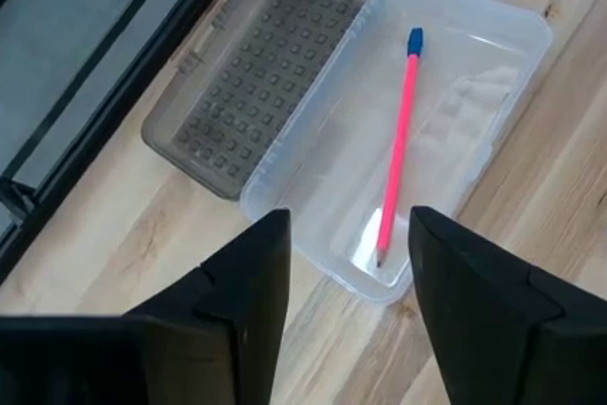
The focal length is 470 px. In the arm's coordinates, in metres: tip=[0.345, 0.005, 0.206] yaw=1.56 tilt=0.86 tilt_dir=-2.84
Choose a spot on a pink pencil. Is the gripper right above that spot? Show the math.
Pink pencil: at (396, 145)
Where the gripper would land: (443, 322)
Gap right in the image: about -0.016 m
Gap up in the image: about 0.119 m
Image right, in the arm's axes = (cos(yaw), sin(yaw)) = (cos(1.56), sin(1.56)) = (0.011, 1.000)
Image up, in the arm's axes = (-sin(yaw), cos(yaw)) = (-1.000, 0.011)
Move = gap right * image right + gap up * image up = -0.016 * (0.011, 1.000) + 0.119 * (-1.000, 0.011) = (-0.119, -0.015) m
Goal = tip + move = (0.345, 0.005) + (-0.119, -0.015) = (0.226, -0.010) m
Length of the move = sqrt((-0.119)^2 + (-0.015)^2) = 0.120 m
Lined up (within 0.02 m)? 0.120 >= 0.02, so no
